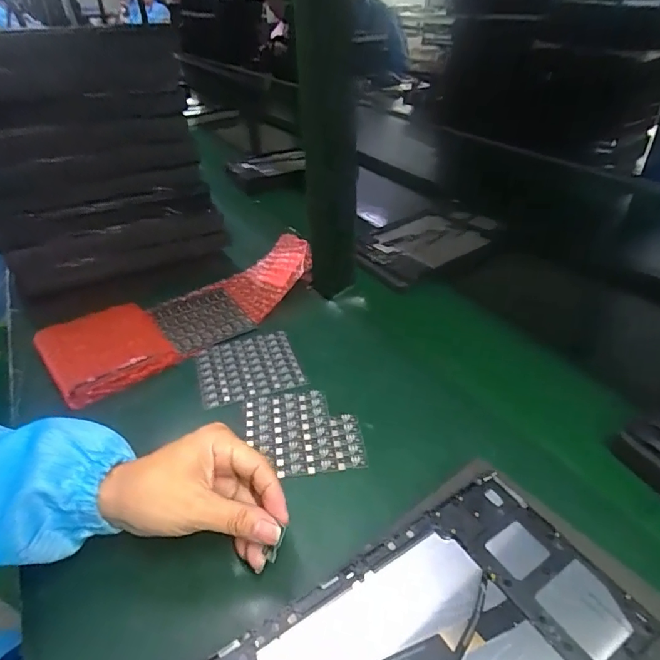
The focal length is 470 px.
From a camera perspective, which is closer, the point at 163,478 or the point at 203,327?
the point at 163,478

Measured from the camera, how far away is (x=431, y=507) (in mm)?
324

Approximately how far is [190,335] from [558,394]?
388mm

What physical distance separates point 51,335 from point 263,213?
18.08 inches

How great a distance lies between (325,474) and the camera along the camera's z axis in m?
0.374

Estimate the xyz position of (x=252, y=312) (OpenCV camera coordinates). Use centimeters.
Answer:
(-9.4, -2.1, 56.0)

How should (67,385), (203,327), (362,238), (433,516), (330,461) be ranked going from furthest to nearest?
(362,238)
(203,327)
(67,385)
(330,461)
(433,516)

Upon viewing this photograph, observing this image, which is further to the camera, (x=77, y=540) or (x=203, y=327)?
(x=203, y=327)

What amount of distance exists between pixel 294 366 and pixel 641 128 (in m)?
1.072

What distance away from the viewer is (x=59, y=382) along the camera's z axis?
441mm

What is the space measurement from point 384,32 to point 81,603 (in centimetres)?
199.3

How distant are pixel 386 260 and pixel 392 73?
147.1cm

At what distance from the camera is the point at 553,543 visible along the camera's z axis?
11.80 inches

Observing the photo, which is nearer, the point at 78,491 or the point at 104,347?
the point at 78,491

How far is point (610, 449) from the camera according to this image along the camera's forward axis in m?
0.393

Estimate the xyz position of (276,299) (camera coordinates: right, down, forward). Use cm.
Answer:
(-6.5, -3.7, 56.3)

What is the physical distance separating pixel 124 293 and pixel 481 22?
3.953 ft

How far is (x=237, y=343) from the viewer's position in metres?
0.514

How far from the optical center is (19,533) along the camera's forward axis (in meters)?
0.276

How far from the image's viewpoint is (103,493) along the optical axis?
288mm

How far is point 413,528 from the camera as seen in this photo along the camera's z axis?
310 mm

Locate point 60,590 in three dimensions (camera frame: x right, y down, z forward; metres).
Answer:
(-0.178, 0.172, 0.308)

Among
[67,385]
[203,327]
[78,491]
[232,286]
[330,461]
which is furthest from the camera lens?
[232,286]
